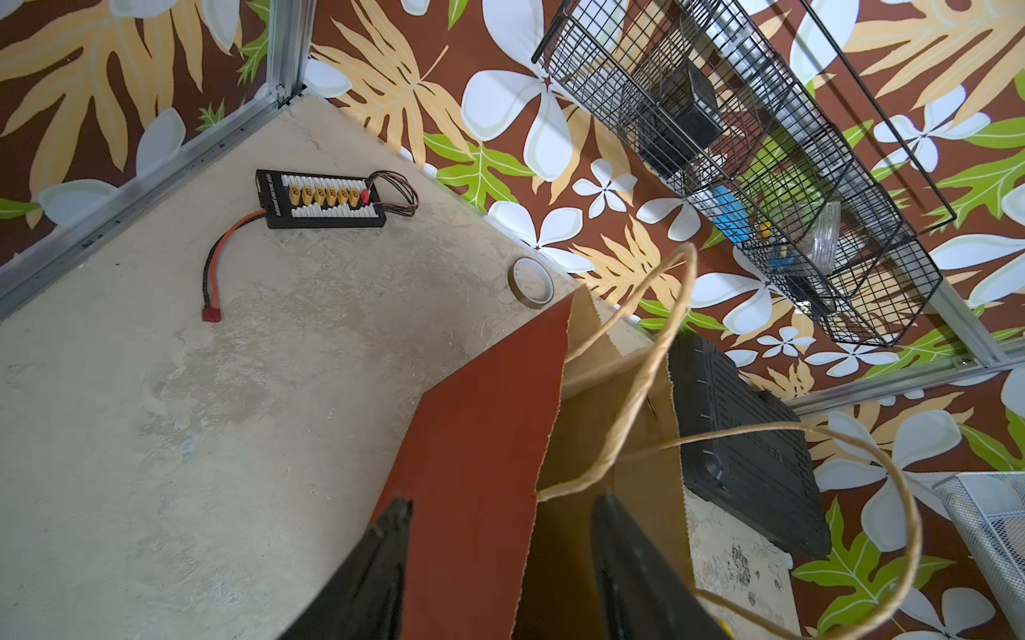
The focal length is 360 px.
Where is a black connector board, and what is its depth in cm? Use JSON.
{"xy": [300, 198], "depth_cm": 43.6}
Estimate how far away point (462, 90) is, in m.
0.521
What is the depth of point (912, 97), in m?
0.412
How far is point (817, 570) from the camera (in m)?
0.709
